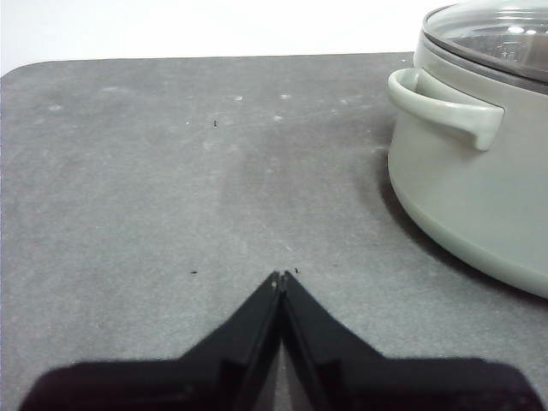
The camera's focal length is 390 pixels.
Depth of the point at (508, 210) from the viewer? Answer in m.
I'd estimate 0.217 meters.

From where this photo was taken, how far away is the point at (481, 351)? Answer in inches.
8.8 inches.

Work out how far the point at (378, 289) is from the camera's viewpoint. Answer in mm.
Looks like 259 millimeters.

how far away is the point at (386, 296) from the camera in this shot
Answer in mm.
About 255 millimeters from the camera.

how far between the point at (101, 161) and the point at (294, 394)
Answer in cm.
Around 36.0 centimeters, point to point.

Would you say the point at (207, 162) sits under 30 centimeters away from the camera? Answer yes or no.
No

